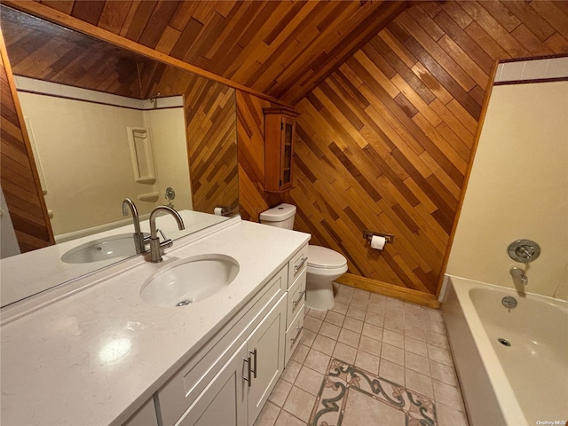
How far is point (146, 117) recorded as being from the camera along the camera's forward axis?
1.09 meters

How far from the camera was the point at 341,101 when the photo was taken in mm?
2055

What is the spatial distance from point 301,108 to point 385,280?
182cm

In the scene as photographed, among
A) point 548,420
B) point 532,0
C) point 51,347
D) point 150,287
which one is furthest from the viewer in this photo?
point 532,0

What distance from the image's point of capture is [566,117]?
1471 millimetres

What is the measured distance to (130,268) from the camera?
101 centimetres

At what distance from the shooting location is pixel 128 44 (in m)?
0.90

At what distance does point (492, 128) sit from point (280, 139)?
1.51m

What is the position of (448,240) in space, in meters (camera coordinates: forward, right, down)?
(1.97, 1.38, 0.23)

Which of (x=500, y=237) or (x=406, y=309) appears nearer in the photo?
(x=500, y=237)

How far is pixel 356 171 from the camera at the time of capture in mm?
2133

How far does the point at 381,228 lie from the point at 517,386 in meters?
1.27

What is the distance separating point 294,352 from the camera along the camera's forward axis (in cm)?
161

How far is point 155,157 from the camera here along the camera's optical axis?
3.76 ft

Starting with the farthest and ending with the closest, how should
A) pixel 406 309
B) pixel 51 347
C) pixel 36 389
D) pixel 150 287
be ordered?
1. pixel 406 309
2. pixel 150 287
3. pixel 51 347
4. pixel 36 389

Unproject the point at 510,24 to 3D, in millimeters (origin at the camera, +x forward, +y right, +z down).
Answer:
(1520, 1468, -1221)

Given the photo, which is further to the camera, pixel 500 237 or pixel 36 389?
pixel 500 237

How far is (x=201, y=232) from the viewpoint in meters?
1.40

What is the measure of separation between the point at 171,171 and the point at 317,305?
1582mm

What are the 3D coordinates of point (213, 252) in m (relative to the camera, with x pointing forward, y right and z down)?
(1.21, -0.36, 0.20)

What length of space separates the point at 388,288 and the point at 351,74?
6.41 ft

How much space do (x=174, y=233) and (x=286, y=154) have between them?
3.96ft

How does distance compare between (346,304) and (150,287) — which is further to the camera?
(346,304)
